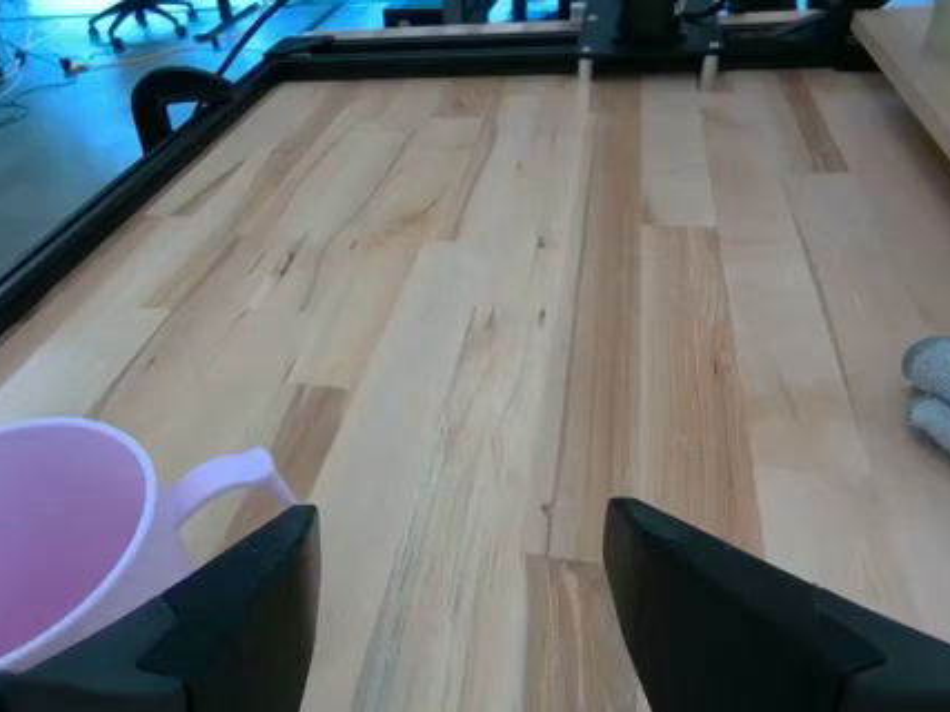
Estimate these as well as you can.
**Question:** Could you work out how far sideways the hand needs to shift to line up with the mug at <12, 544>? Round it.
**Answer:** 5 inches to the left.

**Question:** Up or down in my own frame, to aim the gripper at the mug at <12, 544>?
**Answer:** Down.

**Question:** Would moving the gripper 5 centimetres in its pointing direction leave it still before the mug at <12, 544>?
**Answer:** Yes.

